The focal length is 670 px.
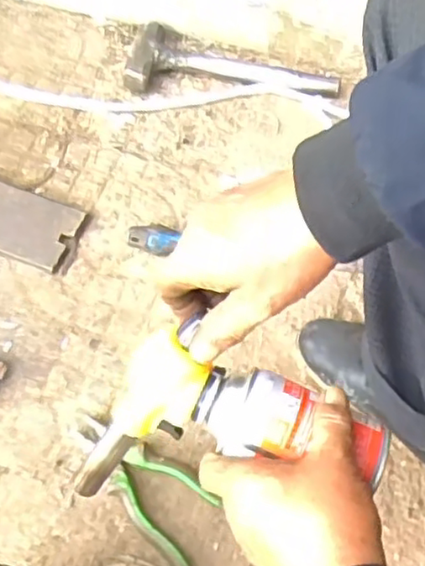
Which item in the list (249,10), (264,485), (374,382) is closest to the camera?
(264,485)

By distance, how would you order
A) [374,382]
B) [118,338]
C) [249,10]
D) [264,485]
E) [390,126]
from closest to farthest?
[390,126], [264,485], [374,382], [118,338], [249,10]

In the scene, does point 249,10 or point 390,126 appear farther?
point 249,10

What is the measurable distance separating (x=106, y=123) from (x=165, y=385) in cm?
57.7

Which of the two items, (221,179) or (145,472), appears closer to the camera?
(145,472)

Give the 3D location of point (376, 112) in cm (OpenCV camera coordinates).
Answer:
(8.3, -8.6, 32.7)

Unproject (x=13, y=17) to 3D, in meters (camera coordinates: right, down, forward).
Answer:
(-0.310, -0.415, 1.042)

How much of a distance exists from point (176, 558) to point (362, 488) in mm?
363

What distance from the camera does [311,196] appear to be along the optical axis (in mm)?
351

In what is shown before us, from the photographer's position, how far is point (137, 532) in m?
0.69

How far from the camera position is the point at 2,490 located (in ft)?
2.42

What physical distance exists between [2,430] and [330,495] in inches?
19.93

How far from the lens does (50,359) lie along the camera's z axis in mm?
796

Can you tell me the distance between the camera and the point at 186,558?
67.6cm

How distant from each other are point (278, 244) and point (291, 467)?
129 millimetres

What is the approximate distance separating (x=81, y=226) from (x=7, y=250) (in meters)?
0.10

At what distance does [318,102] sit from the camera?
883 millimetres

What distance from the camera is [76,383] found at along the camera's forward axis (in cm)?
77.9

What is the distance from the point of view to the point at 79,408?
76.3 centimetres

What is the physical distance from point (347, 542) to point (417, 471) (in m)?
0.38

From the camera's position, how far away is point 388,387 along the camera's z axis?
0.59m

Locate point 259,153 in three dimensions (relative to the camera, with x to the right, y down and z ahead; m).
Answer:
(0.063, -0.172, 0.872)

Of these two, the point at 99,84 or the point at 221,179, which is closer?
the point at 221,179
